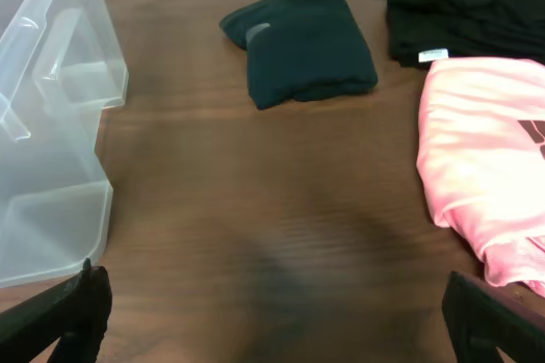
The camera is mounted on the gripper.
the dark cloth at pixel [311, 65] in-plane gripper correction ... 2.9 centimeters right, 3.5 centimeters up
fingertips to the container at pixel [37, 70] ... 13.7 centimeters left, 4.6 centimeters up, 12.6 centimeters forward
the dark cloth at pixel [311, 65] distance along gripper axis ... 24.5 centimeters
